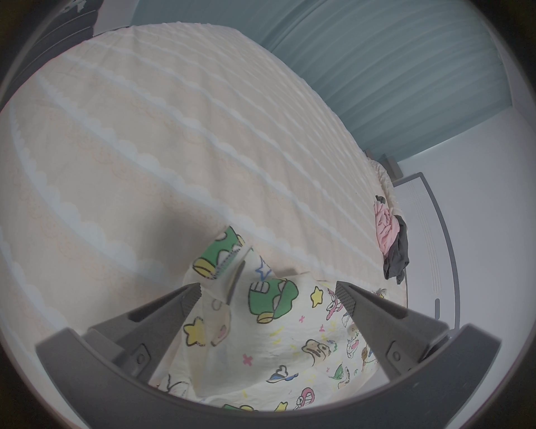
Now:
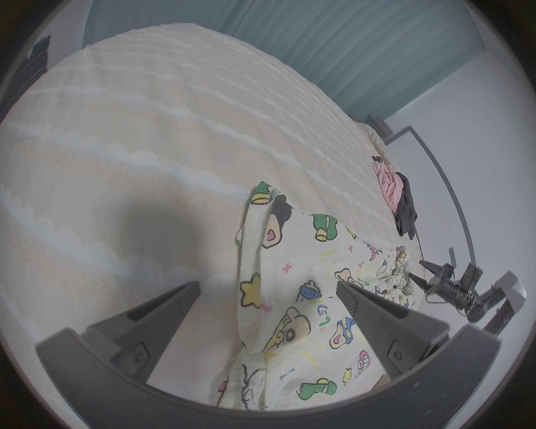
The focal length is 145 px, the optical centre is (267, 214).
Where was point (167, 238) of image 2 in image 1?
[150, 233]
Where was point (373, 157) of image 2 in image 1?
[377, 197]
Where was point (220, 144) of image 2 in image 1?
[218, 162]
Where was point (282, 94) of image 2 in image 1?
[298, 120]
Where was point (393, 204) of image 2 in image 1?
[385, 246]
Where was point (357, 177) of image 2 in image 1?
[352, 214]
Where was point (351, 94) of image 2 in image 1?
[370, 130]
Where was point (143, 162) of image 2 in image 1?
[147, 164]
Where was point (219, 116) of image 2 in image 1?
[226, 134]
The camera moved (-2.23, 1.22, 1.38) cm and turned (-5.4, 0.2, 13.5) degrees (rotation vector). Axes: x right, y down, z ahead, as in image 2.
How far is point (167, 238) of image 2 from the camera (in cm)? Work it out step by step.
Same point in image 1: (150, 233)
Lens distortion: too large to triangulate
Estimated depth ≈ 8.2 cm
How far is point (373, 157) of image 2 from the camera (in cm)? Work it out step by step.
Same point in image 1: (377, 197)
Lens distortion: too large to triangulate
Estimated depth ≈ 67.3 cm
